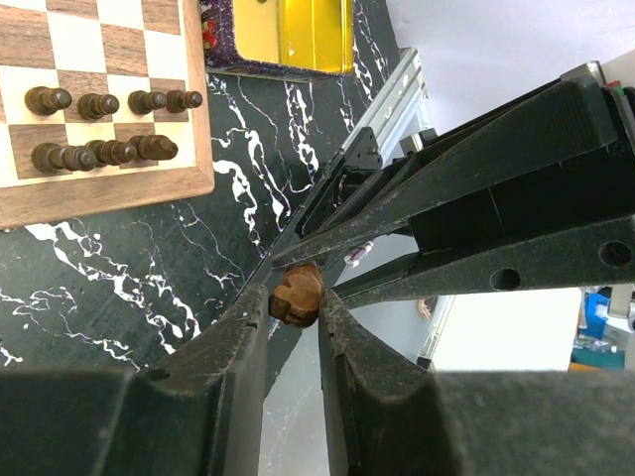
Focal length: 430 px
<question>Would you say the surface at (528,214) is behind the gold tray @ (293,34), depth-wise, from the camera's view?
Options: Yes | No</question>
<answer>No</answer>
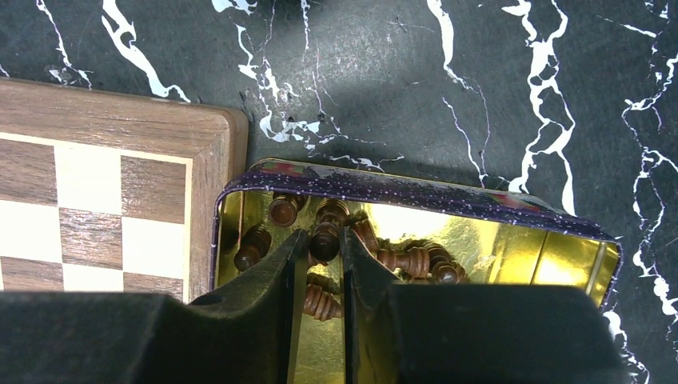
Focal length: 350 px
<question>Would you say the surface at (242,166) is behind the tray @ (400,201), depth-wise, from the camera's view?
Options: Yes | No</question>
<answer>Yes</answer>
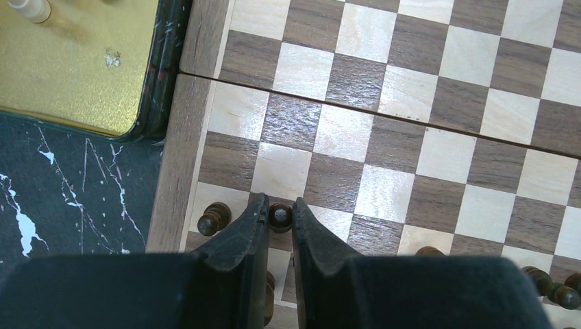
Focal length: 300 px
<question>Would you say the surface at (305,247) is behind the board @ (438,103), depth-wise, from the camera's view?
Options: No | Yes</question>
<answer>No</answer>
